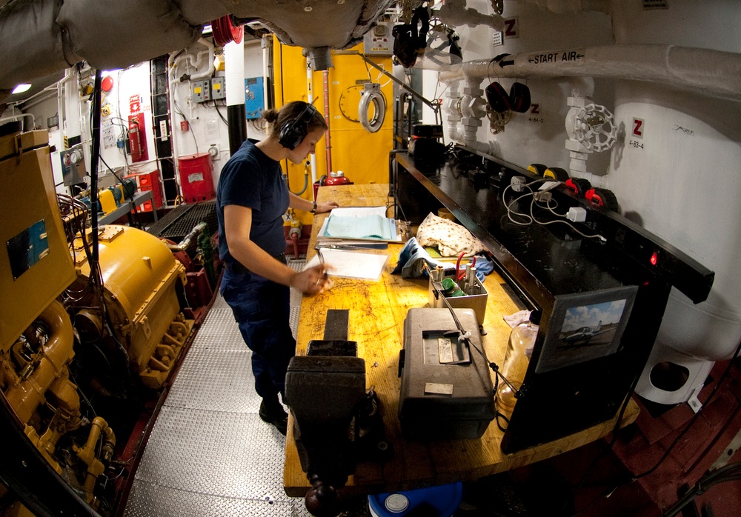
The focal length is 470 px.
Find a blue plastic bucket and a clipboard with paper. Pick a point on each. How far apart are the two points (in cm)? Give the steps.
Blue plastic bucket: at (416, 498), depth ≈ 124.5 cm
Clipboard with paper: at (359, 225), depth ≈ 205.5 cm
Difference across the image ≈ 80.6 cm
Depth difference = 205.5 - 124.5 = 81.0 cm
Straight-line distance = √(difference across the image² + depth difference²) = √(80.6² + 81.0²) = 114.3 cm
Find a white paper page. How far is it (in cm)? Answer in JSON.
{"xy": [351, 264], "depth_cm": 173.9}
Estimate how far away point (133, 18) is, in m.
0.760
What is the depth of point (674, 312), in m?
1.012
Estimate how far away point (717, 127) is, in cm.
88.5
